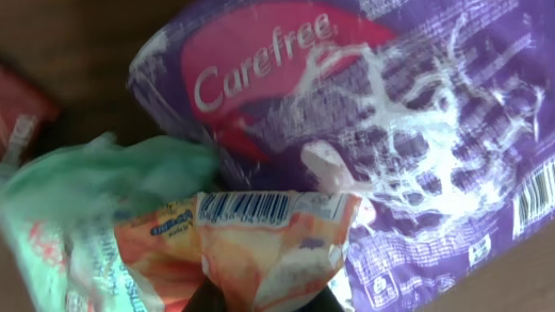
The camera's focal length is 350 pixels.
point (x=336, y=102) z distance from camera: 0.09 m
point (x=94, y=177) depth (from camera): 0.11 m
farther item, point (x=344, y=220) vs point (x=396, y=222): point (x=396, y=222)
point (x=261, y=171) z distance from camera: 0.10 m
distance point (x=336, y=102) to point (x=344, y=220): 0.03 m
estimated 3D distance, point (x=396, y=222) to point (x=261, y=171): 0.04 m
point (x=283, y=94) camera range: 0.09 m
